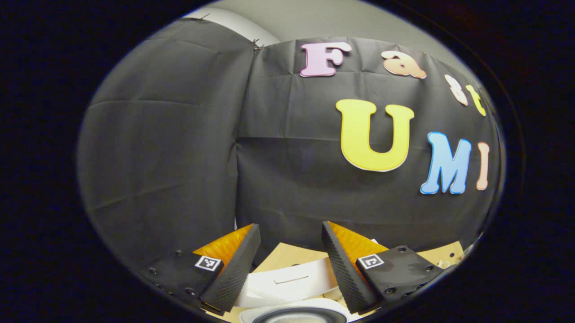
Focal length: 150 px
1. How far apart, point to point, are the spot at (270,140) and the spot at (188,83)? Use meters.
0.52 meters
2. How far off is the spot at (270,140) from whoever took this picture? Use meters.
0.68 meters
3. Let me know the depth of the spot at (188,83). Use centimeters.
42 centimeters
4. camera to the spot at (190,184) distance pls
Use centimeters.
50 centimeters
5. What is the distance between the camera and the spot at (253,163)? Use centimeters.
72 centimeters
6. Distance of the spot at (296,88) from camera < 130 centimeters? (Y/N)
Y
